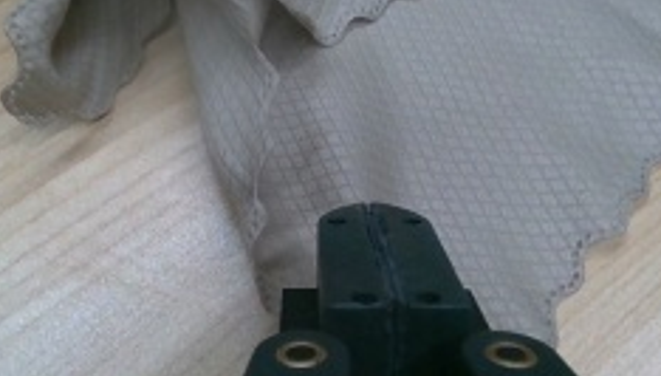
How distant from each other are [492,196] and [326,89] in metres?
0.039

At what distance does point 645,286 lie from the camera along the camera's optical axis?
0.405 feet

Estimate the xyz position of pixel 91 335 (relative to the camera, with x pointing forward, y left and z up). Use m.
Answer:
(0.114, 0.046, -0.028)

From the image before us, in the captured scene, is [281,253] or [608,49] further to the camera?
[608,49]

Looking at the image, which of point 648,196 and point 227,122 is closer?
point 227,122

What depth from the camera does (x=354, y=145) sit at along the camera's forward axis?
0.116 m

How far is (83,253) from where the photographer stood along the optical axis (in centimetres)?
12.2

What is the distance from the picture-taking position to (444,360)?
3.01 inches

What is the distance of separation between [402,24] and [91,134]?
73 mm

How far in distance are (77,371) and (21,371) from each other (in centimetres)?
1.1

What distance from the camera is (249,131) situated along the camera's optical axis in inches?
4.27

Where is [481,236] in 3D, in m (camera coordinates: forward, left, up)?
(0.108, -0.026, -0.009)

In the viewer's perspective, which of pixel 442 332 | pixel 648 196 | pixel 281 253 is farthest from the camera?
pixel 648 196

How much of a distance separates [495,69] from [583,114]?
22 mm

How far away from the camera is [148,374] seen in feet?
0.365

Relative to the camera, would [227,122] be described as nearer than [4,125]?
Yes

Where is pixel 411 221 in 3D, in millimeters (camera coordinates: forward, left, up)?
(98, -13, -5)

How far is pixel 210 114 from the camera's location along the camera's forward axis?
11.2 centimetres

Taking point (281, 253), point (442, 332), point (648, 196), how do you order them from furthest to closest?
point (648, 196), point (281, 253), point (442, 332)

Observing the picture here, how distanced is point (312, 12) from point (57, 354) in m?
0.086

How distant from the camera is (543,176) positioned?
0.382 feet

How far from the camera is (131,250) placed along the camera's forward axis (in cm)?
12.2

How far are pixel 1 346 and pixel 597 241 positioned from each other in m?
0.119
